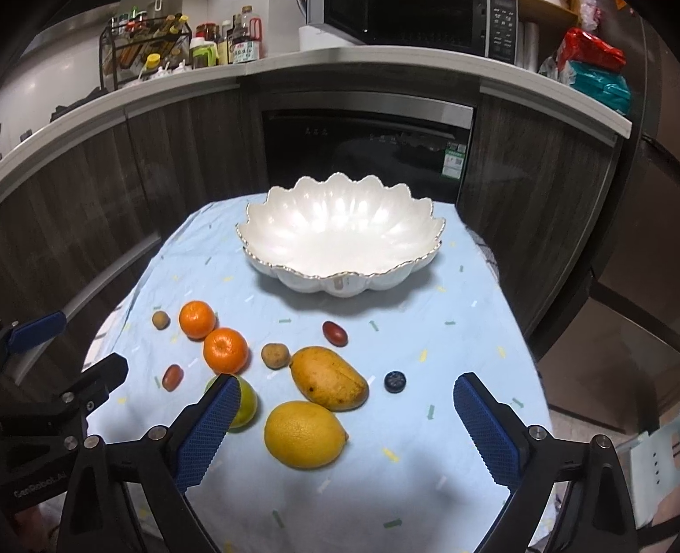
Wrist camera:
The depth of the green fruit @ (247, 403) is 198 mm.
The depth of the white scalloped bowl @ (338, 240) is 420 mm.
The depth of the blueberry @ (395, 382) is 233 mm.
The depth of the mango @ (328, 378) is 216 mm.
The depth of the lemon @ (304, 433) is 165 mm.
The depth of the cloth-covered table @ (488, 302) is 315 mm.
